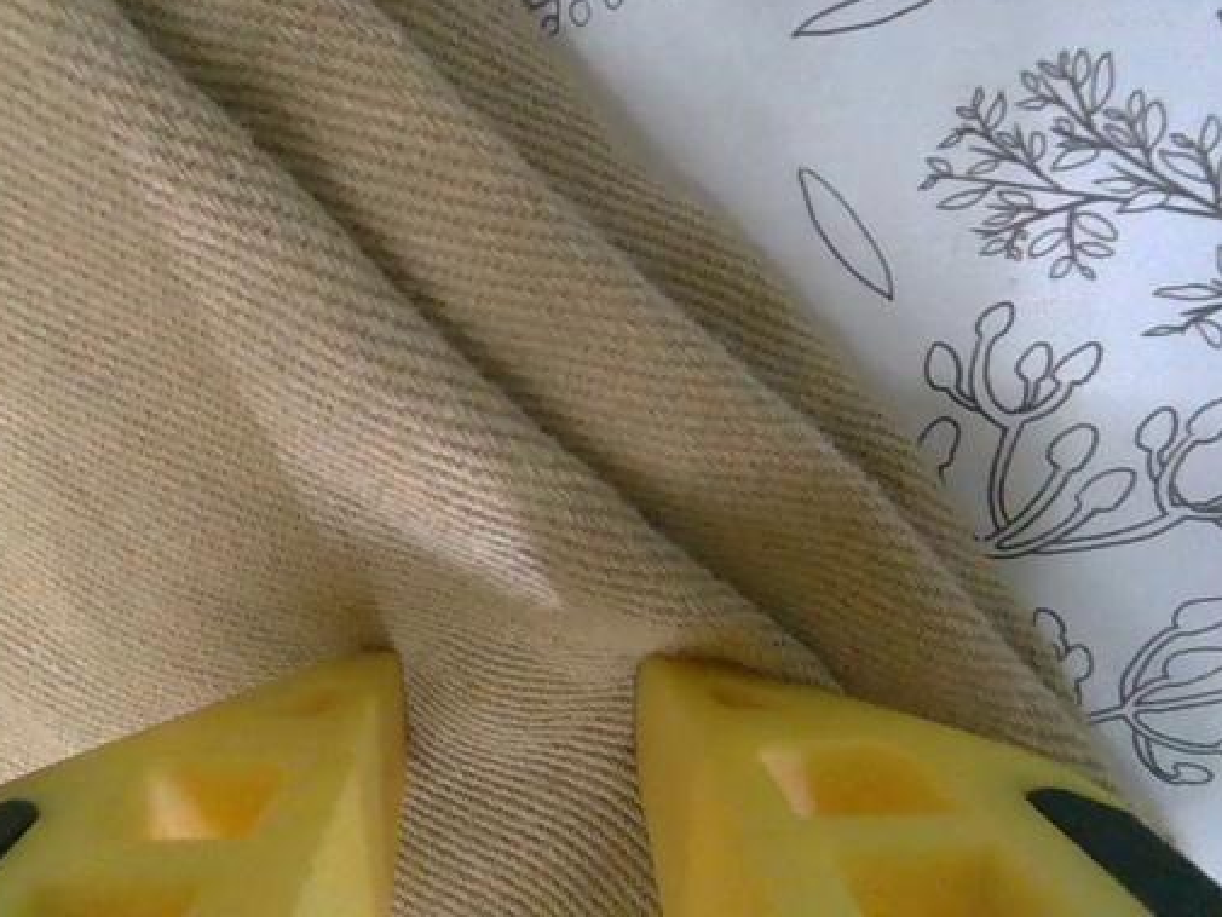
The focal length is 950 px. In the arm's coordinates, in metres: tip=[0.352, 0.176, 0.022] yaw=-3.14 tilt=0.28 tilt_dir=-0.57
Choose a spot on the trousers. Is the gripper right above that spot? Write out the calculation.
Trousers: pixel (173, 291)
Going straight down, the gripper lands at: (531, 690)
Gap right in the picture ≈ -0.031 m
Gap up in the picture ≈ 0.041 m
Picture right, in the arm's axes = (cos(yaw), sin(yaw)) = (cos(-3.14), sin(-3.14)) = (-1.000, -0.002)
Picture up, in the arm's axes = (-sin(yaw), cos(yaw)) = (0.002, -1.000)
Move = gap right * picture right + gap up * picture up = -0.031 * (-1.000, -0.002) + 0.041 * (0.002, -1.000) = (0.031, -0.041) m
Goal = tip + move = (0.352, 0.176) + (0.031, -0.041) = (0.383, 0.135) m
Distance to move = sqrt(0.031^2 + (-0.041)^2) = 0.051 m
Lined up (within 0.02 m)? 0.051 >= 0.02, so no
